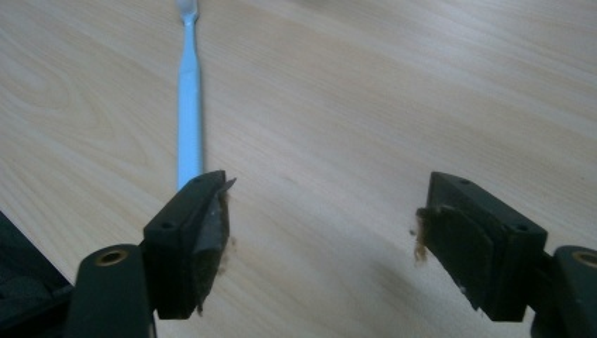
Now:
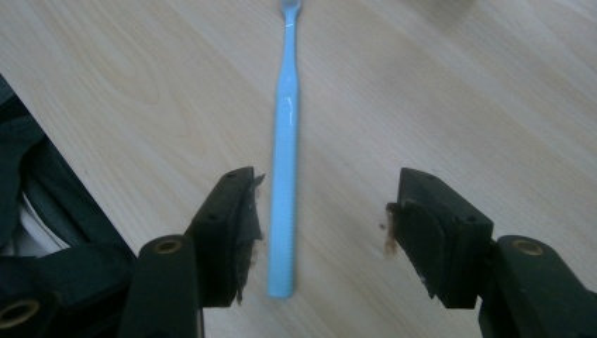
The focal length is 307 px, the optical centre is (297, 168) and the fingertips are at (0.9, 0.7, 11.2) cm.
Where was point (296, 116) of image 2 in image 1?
[196, 87]
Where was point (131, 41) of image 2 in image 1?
[46, 63]
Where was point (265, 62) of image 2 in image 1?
[169, 56]
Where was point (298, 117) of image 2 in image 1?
[199, 89]
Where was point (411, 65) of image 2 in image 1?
[295, 37]
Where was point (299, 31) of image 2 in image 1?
[198, 31]
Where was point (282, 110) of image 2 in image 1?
[183, 84]
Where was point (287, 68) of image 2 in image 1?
[187, 54]
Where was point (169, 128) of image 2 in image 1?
[77, 123]
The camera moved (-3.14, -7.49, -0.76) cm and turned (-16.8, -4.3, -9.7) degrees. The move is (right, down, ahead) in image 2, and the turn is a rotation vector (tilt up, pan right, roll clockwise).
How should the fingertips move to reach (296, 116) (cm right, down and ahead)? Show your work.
Match in image 1: (196, 87)
Lens distortion: small
With the camera's turn undone = (196, 87) rotated by (16.8, 4.3, 9.7) degrees = (234, -34)
Disparity in y = -34 - 116 = -150 px
Pixels from centre = -34 - 168 = -202 px
Depth = (focal length * move down - pixels from centre * move ahead) / disparity = (307 * (-7.49) - (-202) * (-0.76)) / (-150) = (-2299.43 - 153.52) / (-150) = -2452.95 / (-150) = 16.4 cm
Right of the camera = (x - centre x) * depth / focal length = (296 - 297) * 16.4 / 307 = -0.1 cm
Down from the camera = (y - centre y) * depth / focal length = (116 - 168) * 16.4 / 307 = -2.8 cm
Offset = (right, down, depth) - fingertips = (-0.1, -2.8, 16.4) - (0.9, 0.7, 11.2) = (-1.0, -3.5, 5.2) cm
If I closed now, would that point be between the fingertips? no
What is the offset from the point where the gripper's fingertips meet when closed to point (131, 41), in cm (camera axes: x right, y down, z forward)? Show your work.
Match in image 1: (46, 63)
Lens distortion: small
With the camera's turn undone = (46, 63) rotated by (16.8, 4.3, 9.7) degrees = (73, -89)
Disparity in y = -89 - 41 = -130 px
Pixels from centre = -89 - 168 = -257 px
Depth = (focal length * move down - pixels from centre * move ahead) / disparity = (307 * (-7.49) - (-257) * (-0.76)) / (-130) = (-2299.43 - 195.32) / (-130) = -2494.75 / (-130) = 19.2 cm
Right of the camera = (x - centre x) * depth / focal length = (131 - 297) * 19.2 / 307 = -10.4 cm
Down from the camera = (y - centre y) * depth / focal length = (41 - 168) * 19.2 / 307 = -7.9 cm
Offset = (right, down, depth) - fingertips = (-10.4, -7.9, 19.2) - (0.9, 0.7, 11.2) = (-11.3, -8.6, 8.0) cm
If I closed now, would that point be between the fingertips? no
